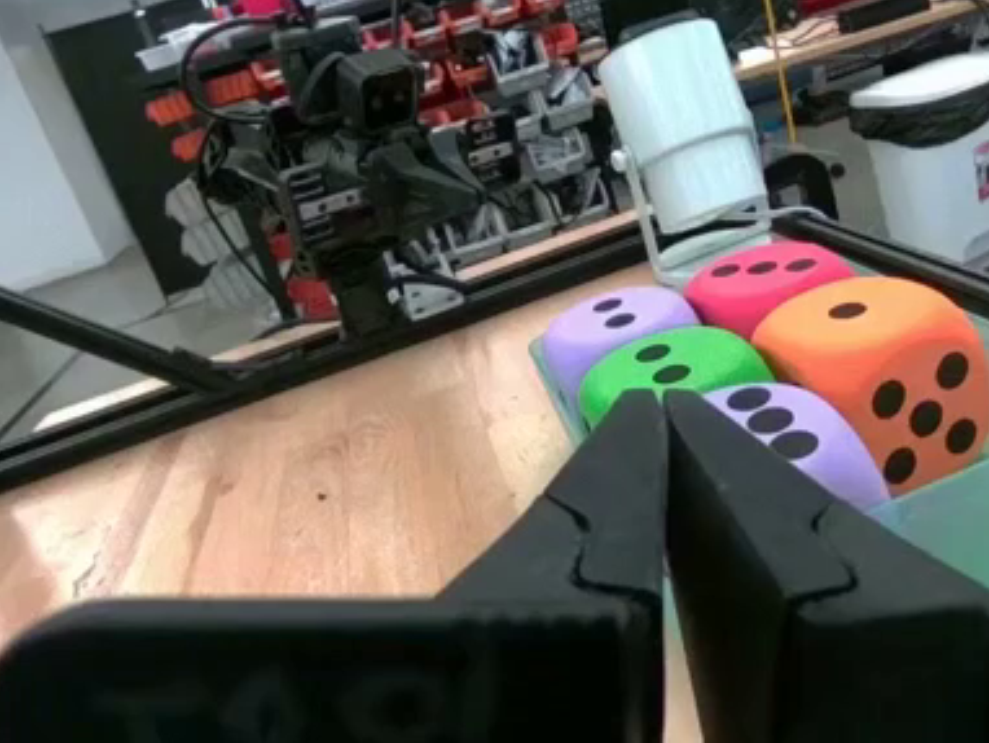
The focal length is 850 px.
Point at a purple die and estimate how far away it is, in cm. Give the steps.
Location: (780, 410)
Edges: (747, 386), (889, 494)
Size in the image = sqrt((889 - 747)^2 + (494 - 386)^2) = 178 px
True size: about 6.0 cm
Depth = focal length * true size / size in the image = 850 * 6.0 / 178 = 28.7 cm
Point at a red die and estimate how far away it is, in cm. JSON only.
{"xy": [744, 286], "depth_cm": 43.4}
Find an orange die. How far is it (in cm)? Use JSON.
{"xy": [871, 340], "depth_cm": 34.4}
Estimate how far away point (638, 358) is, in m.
0.382
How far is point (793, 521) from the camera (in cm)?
7.0
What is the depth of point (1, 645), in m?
0.471
